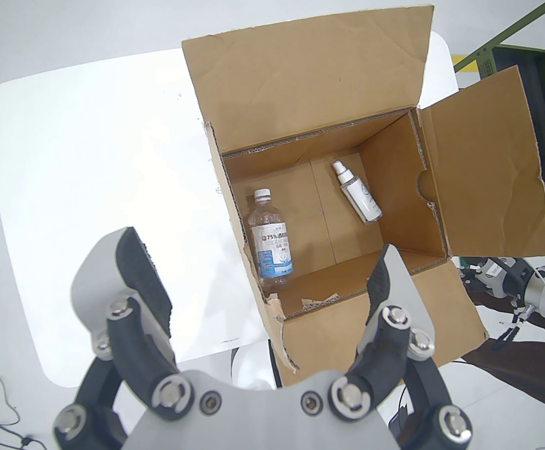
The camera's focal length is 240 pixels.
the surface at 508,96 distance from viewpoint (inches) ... 10.3
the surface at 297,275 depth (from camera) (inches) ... 18.8
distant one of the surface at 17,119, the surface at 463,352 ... surface at 17,119
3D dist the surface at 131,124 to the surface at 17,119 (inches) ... 8.3
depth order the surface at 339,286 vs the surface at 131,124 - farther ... surface at 131,124
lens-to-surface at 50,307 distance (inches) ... 15.7
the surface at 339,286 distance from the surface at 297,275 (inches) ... 4.7
